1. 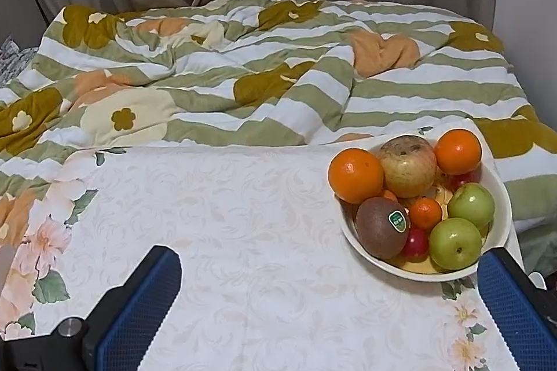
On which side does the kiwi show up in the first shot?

right

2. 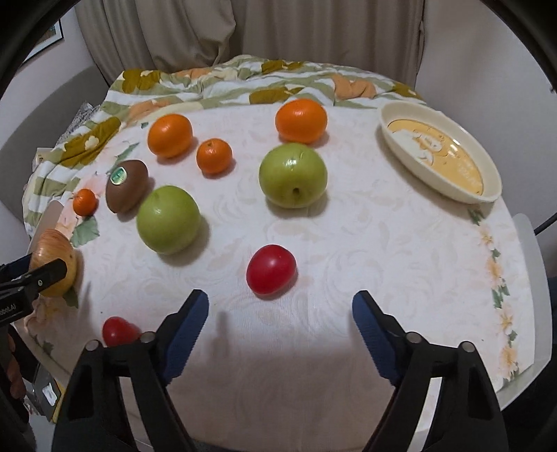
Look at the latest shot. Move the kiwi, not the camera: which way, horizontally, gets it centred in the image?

right

